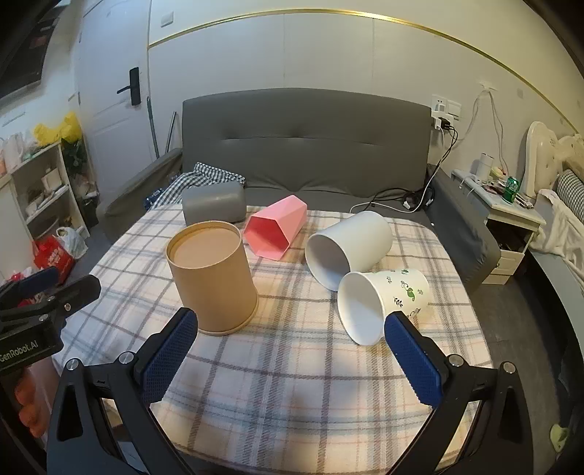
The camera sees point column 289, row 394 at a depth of 0.16 m.
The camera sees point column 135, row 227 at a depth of 0.37 m.
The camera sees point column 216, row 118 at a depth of 0.87 m.
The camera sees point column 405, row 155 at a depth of 0.81 m.
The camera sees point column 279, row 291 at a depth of 0.26 m.
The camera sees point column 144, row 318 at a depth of 0.22 m.
